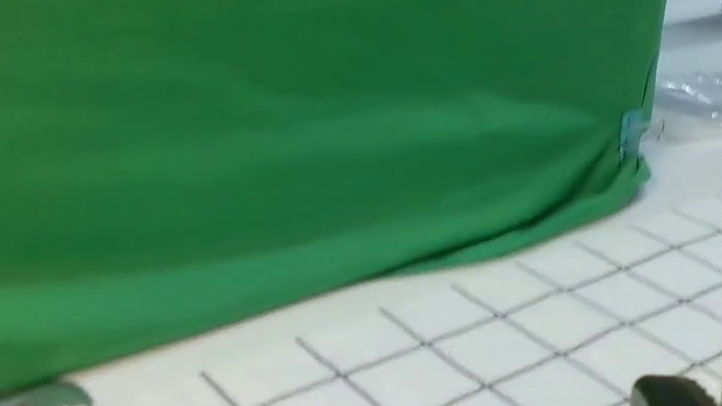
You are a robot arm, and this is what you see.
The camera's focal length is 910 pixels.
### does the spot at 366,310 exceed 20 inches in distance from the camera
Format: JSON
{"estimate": false}

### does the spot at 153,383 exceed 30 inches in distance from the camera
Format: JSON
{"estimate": false}

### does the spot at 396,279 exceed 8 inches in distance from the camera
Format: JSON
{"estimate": true}

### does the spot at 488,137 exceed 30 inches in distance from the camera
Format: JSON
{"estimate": false}

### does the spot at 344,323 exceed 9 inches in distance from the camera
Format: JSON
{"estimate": true}

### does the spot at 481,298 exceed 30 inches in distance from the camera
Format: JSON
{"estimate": false}

